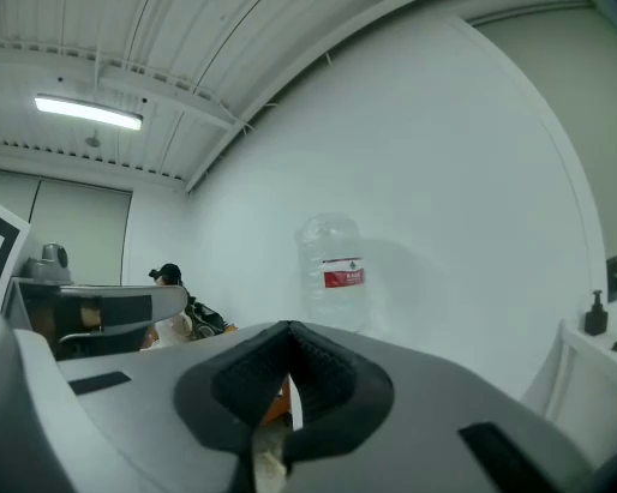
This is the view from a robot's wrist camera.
[request] Checking: how far is the red label at 343,275 from my camera right now? (in centimetres) Just the number.
[reply] 63.1
[request] What's the z-distance of point 373,265 from the camera? (in centimetres) Just the number.
[reply] 81.0
[request] How distant is the red label at 343,275 from point 336,319? (in centimetres) Just the number.
[reply] 15.8
[request] Tell me the distance between point 240,152 and point 375,246. (in centimetres) Just the number.
[reply] 170.7
[request] How far is point 294,259 from me, looking through this camera? (in centimetres) Just the number.
[reply] 113.8
[request] What's the distance to point 336,319 from the camera position? (in centimetres) Just the number.
[reply] 61.8
[request] What is the depth value of point 240,152? (in centimetres) Just the number.
[reply] 171.9
[request] What is the distance between point 294,259 and point 365,173, measured point to point? (in centimetres) Just the number.
[reply] 65.3
